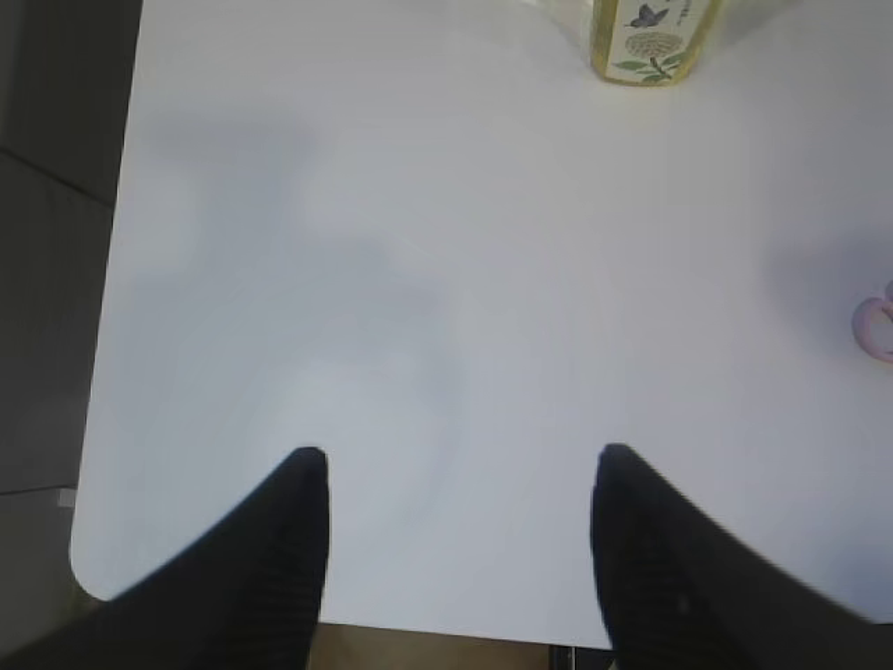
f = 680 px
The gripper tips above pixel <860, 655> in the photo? Yes
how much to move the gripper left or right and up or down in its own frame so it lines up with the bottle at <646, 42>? Right 9.9 centimeters / up 7.5 centimeters
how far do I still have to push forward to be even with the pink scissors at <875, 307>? 24.8 centimeters
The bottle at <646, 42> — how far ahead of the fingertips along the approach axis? 28.1 centimeters
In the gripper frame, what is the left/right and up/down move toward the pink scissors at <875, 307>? Right 22.6 centimeters / down 5.8 centimeters
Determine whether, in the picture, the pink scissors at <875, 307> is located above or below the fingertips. Above
